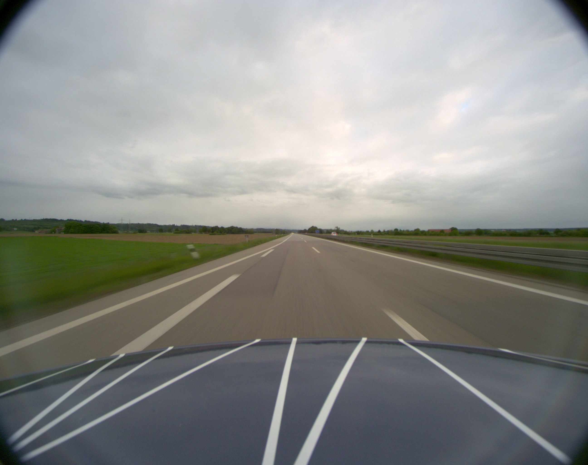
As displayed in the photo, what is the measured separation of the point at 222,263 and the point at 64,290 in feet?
22.4

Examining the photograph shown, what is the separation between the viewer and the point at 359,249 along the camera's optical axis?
18.5 meters

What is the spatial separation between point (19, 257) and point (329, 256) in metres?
34.9

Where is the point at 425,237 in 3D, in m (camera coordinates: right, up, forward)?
(24.93, -0.46, 39.53)

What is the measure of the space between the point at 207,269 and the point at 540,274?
41.4ft

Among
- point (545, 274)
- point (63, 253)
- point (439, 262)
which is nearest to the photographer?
point (545, 274)

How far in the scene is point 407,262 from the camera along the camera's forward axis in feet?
34.8

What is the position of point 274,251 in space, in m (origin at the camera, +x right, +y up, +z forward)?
(-1.87, -1.49, 18.55)

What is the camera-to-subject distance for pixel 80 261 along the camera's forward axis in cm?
2079

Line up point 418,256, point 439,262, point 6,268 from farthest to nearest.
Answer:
point 6,268 > point 418,256 > point 439,262

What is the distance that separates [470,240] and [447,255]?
25.3 meters

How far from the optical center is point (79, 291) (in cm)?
557

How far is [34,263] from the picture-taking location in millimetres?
19418

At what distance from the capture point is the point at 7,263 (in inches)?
766

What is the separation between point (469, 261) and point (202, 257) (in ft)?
46.4

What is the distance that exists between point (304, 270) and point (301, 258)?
383cm

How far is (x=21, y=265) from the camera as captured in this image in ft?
60.3

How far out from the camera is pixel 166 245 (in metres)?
42.4

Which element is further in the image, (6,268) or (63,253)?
(63,253)

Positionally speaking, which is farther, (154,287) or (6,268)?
(6,268)

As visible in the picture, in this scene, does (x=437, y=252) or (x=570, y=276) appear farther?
(x=437, y=252)

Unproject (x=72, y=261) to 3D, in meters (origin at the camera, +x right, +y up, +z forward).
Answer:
(-22.33, -2.66, 20.75)

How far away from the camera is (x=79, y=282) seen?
5.92 m
